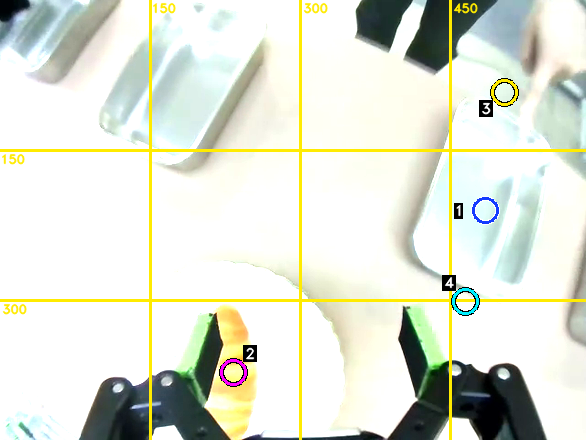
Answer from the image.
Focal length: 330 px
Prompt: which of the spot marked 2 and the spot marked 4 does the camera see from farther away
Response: The spot marked 4.

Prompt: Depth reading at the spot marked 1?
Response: 324 millimetres.

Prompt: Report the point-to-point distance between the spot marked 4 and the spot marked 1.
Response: 103 millimetres.

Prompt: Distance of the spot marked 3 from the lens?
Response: 1301 millimetres.

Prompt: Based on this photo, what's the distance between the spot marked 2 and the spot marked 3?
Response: 1704 millimetres.

